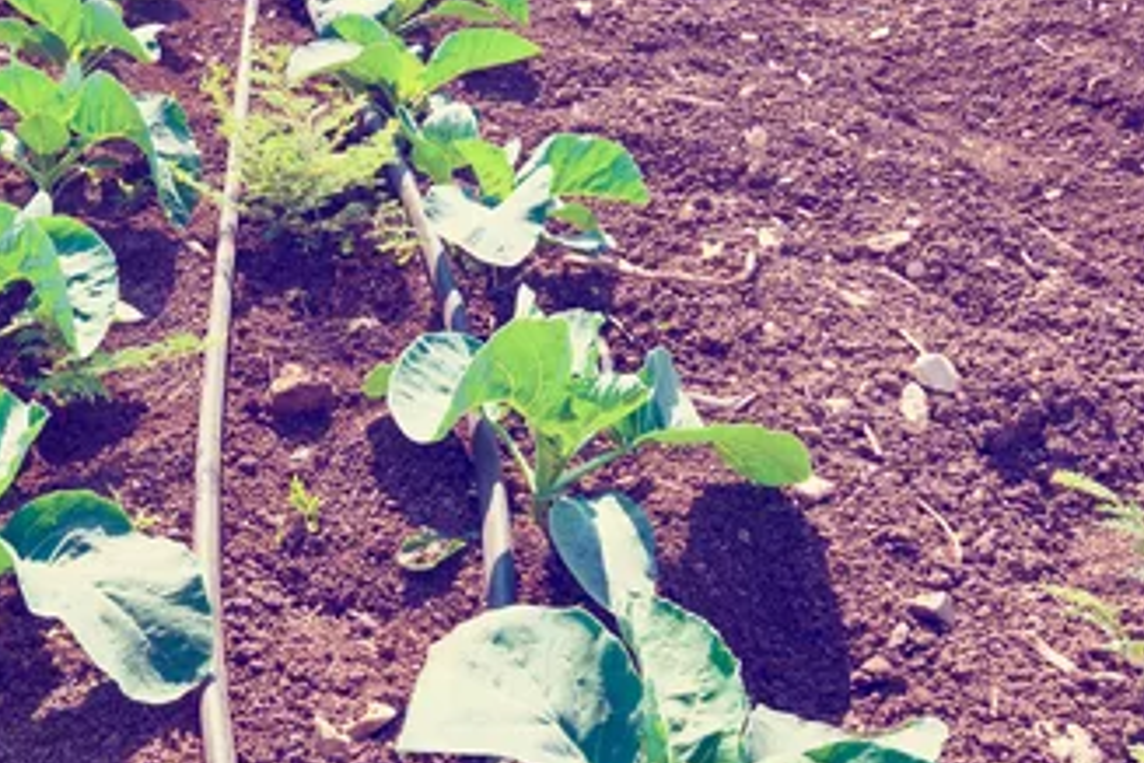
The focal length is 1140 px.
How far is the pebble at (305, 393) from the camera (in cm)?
268.6
